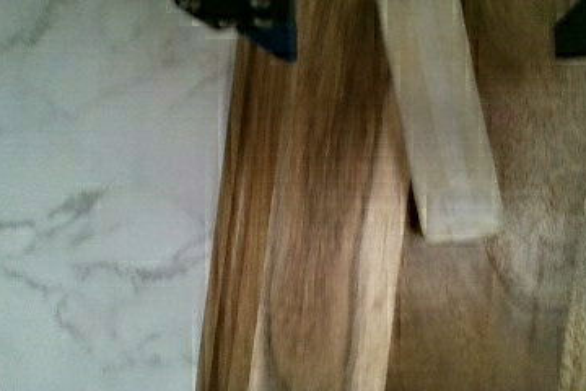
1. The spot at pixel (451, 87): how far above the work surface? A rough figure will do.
2cm
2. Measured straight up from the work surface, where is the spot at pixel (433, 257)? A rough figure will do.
0cm
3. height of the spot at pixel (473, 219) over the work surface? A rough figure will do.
2cm
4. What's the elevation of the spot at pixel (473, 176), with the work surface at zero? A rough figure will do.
2cm
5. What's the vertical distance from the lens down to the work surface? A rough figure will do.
24cm
